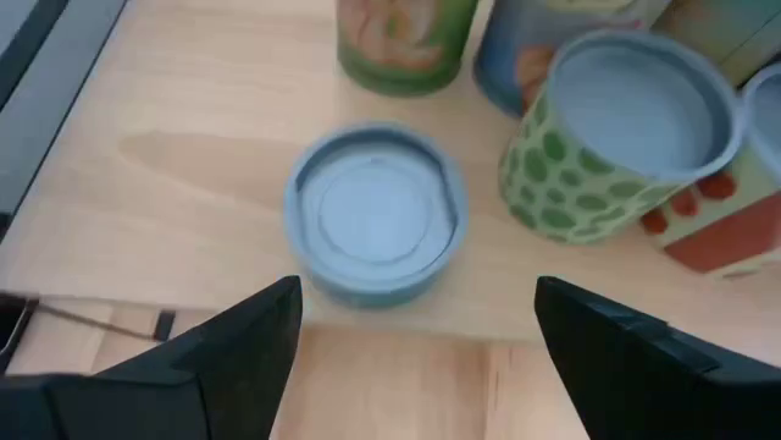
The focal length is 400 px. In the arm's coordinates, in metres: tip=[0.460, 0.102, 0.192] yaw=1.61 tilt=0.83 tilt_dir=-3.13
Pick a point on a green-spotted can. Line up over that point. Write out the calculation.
Green-spotted can: at (630, 130)
Spot straight below the gripper: (409, 330)
Gap right in the picture: about 0.074 m
Gap up in the picture: about 0.058 m
Picture right, in the arm's axes = (cos(yaw), sin(yaw)) = (cos(1.61), sin(1.61)) = (-0.039, 0.999)
Picture up, in the arm's axes = (-sin(yaw), cos(yaw)) = (-0.999, -0.039)
Move = gap right * picture right + gap up * picture up = 0.074 * (-0.039, 0.999) + 0.058 * (-0.999, -0.039) = (-0.061, 0.072) m
Goal = tip + move = (0.460, 0.102) + (-0.061, 0.072) = (0.399, 0.174) m
Distance to move = sqrt((-0.061)^2 + 0.072^2) = 0.094 m
Lined up to begin with (within 0.02 m)? 0.094 >= 0.02, so no
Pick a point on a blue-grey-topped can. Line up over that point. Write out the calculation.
Blue-grey-topped can: at (375, 196)
Spot straight below the gripper: (409, 330)
Gap right in the picture: about -0.014 m
Gap up in the picture: about 0.041 m
Picture right, in the arm's axes = (cos(yaw), sin(yaw)) = (cos(1.61), sin(1.61)) = (-0.039, 0.999)
Picture up, in the arm's axes = (-sin(yaw), cos(yaw)) = (-0.999, -0.039)
Move = gap right * picture right + gap up * picture up = -0.014 * (-0.039, 0.999) + 0.041 * (-0.999, -0.039) = (-0.040, -0.016) m
Goal = tip + move = (0.460, 0.102) + (-0.040, -0.016) = (0.420, 0.086) m
Distance to move = sqrt((-0.040)^2 + (-0.016)^2) = 0.043 m
Lined up to begin with (within 0.02 m)? 0.043 >= 0.02, so no
